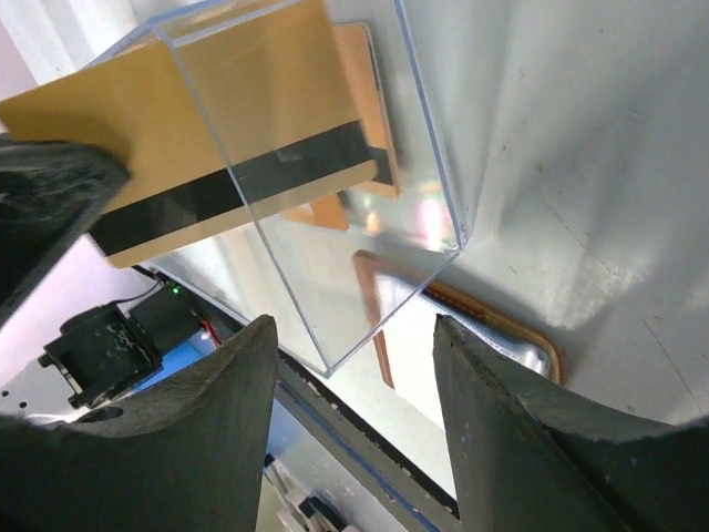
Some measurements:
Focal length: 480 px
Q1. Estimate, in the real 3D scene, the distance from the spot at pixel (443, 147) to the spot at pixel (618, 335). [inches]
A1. Just about 2.8 inches.

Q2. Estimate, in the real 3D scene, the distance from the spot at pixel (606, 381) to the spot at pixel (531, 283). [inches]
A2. Just about 1.5 inches.

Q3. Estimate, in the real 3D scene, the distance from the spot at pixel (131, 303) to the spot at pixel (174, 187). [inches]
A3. Just about 17.1 inches.

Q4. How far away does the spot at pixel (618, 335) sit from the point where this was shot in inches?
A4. Somewhere near 5.2 inches.

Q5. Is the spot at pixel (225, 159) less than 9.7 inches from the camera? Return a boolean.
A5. true

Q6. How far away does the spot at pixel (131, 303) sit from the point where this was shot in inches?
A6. Looks like 20.4 inches.

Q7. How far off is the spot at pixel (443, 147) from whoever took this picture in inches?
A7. Close to 5.5 inches.

